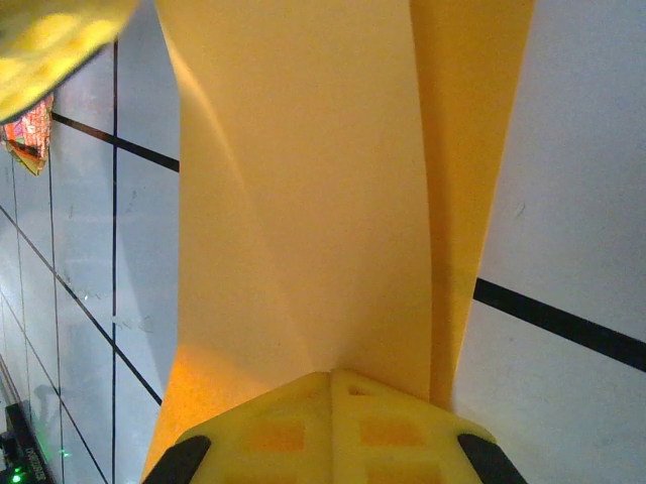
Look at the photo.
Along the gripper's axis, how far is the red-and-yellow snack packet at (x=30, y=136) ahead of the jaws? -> approximately 0.14 meters
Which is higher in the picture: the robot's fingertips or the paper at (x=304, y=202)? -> the paper at (x=304, y=202)
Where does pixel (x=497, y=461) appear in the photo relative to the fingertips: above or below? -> below
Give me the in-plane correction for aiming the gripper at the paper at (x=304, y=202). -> left 0.01 meters and up 0.04 meters
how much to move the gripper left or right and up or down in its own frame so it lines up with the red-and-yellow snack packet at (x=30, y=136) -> left 0.16 meters and up 0.03 meters
